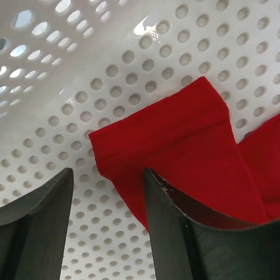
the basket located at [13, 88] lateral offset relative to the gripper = left 43 mm
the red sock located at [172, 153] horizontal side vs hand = right
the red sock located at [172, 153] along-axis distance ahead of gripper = 6 mm
